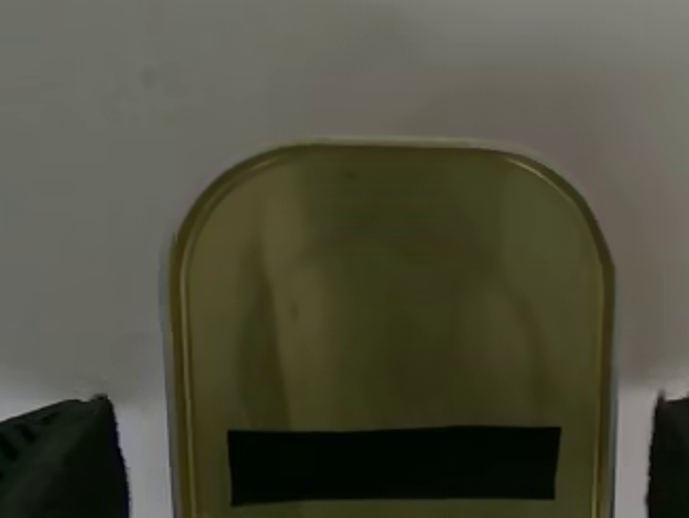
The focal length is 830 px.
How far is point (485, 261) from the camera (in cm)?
10.4
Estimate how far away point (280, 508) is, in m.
0.109
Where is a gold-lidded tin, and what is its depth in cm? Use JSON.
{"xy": [394, 322], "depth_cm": 10.5}
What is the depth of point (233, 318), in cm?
10.4
